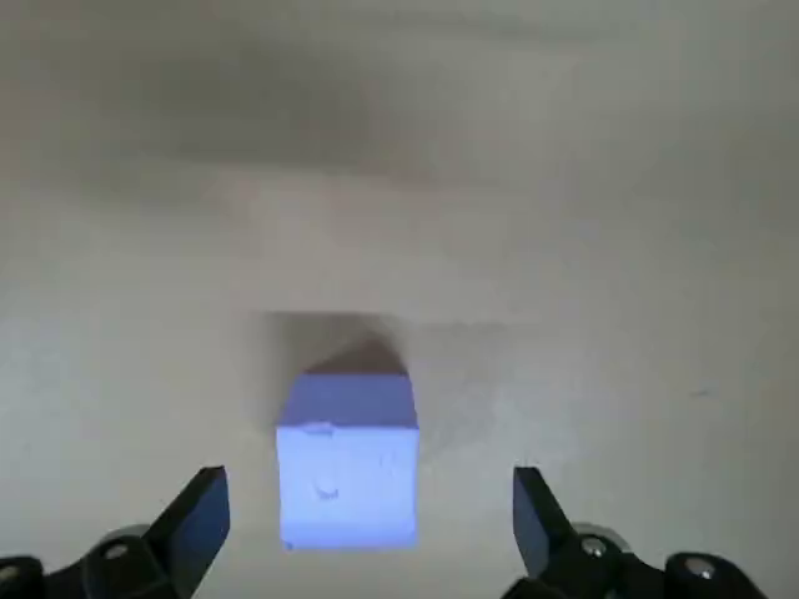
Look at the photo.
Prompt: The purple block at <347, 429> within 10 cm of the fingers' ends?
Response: yes

